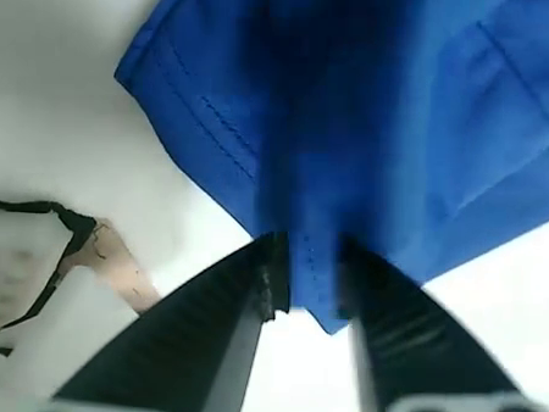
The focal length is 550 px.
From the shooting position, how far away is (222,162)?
0.16m

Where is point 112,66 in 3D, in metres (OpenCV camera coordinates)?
(-0.043, -0.037, 0.150)

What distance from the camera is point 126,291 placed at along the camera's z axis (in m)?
0.18

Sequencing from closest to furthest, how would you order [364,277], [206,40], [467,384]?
[467,384], [364,277], [206,40]

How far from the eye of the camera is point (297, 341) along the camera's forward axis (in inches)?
7.42

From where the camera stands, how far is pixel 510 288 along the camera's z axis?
172 millimetres

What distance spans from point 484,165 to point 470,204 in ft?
0.05

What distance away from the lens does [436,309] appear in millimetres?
103

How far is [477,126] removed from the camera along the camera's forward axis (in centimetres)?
14.7

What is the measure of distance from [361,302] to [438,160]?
0.06 meters

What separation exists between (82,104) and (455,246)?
0.12 meters

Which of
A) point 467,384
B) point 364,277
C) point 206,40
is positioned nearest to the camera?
point 467,384

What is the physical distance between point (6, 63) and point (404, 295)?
12.0cm

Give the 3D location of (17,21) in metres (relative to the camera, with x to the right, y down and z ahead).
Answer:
(-0.066, -0.048, 0.146)

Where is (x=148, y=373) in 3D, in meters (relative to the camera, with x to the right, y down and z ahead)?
(-0.020, 0.026, 0.090)

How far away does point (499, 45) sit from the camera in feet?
0.46

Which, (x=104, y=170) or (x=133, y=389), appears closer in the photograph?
(x=133, y=389)

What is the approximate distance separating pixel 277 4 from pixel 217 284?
0.230 feet

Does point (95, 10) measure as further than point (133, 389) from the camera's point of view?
Yes

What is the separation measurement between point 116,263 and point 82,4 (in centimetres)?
7.8

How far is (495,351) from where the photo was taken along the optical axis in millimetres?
185

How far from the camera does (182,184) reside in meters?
0.16
